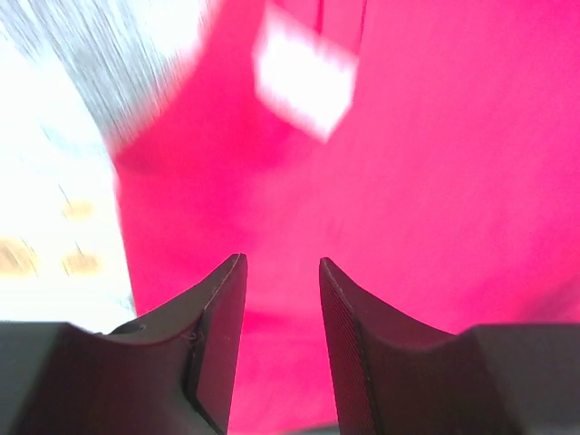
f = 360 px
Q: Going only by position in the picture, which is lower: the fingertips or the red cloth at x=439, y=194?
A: The fingertips.
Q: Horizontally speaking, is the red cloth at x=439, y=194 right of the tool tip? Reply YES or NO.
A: YES.
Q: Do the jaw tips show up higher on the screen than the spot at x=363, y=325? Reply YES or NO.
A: YES.
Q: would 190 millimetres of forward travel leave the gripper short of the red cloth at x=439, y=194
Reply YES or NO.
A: NO.
